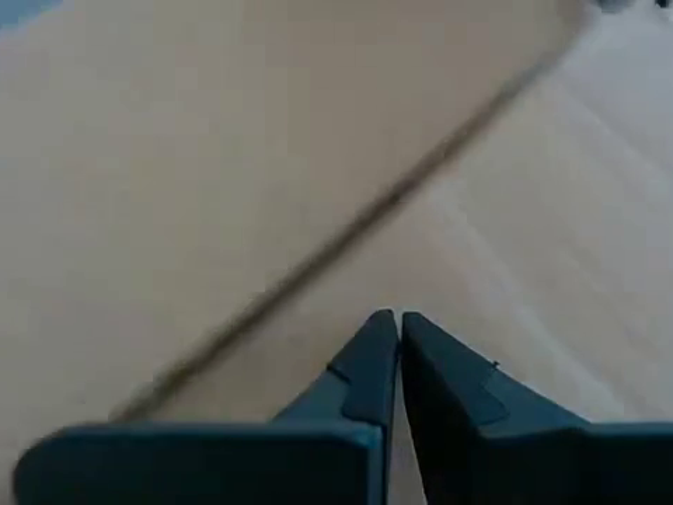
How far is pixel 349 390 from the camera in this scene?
2.62 inches

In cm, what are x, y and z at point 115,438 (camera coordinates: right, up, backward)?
(-1.7, -1.4, -3.5)

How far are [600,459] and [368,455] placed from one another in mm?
18

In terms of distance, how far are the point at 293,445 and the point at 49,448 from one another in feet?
0.061

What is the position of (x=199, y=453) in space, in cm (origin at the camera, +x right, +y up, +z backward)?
(-1.0, -1.5, -3.5)

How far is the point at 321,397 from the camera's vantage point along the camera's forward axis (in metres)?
0.065

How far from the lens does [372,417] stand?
2.35 inches

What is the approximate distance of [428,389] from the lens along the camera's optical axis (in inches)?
3.03

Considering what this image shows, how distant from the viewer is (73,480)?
3.6 cm

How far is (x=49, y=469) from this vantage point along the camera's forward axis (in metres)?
0.036

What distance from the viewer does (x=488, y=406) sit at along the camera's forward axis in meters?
0.061

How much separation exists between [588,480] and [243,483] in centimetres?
2.7

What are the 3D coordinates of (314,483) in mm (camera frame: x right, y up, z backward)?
(-2, -18, -35)

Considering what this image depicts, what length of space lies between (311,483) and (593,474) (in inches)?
0.87

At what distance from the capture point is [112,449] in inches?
1.37

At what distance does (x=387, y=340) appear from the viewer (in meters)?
0.086
